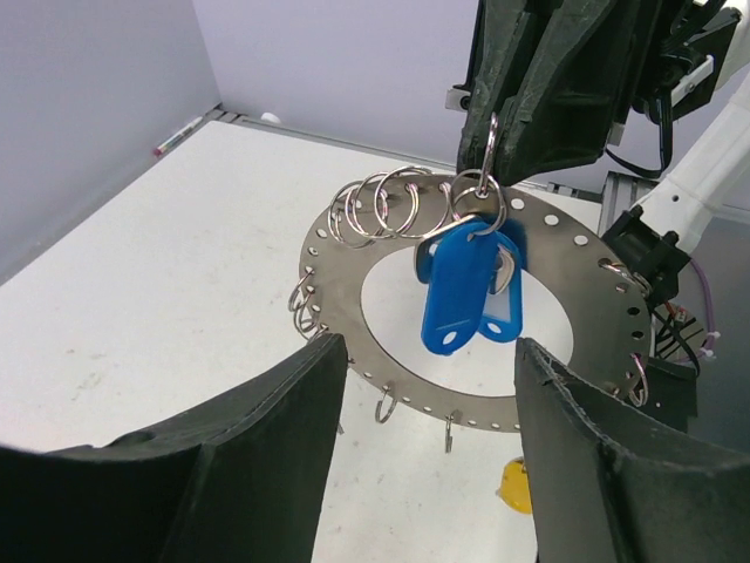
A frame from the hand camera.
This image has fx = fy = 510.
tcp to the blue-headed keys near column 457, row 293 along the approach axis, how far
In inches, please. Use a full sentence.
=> The approach-axis offset between the TCP and the blue-headed keys near column 457, row 293 is 0.7 inches.
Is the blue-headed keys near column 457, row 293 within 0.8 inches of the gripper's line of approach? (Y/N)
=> Y.
